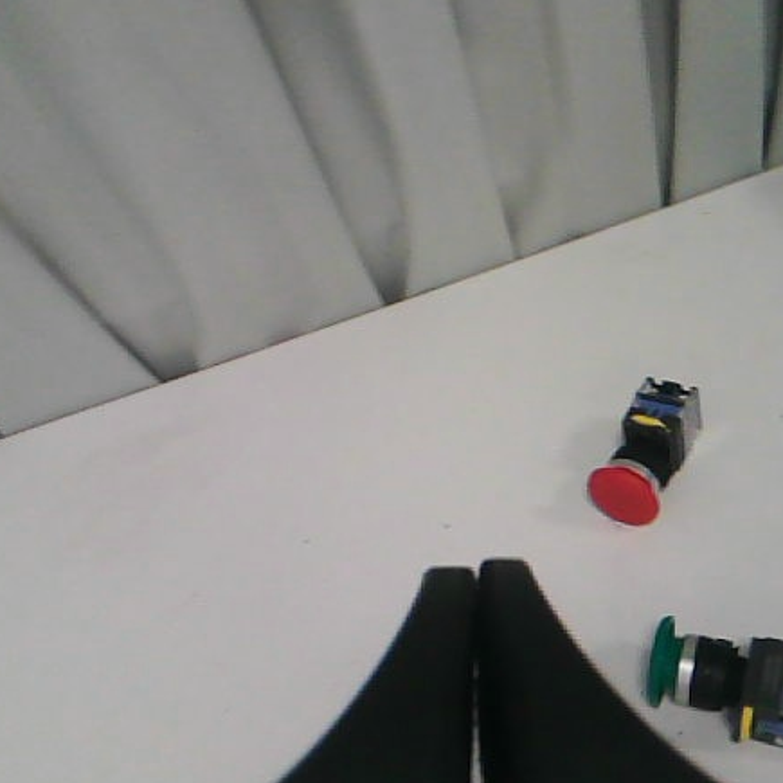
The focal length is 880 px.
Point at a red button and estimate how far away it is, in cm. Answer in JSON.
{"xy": [625, 494], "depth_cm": 44.0}
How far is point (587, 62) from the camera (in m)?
0.545
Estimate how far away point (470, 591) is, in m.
0.105
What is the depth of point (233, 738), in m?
0.410
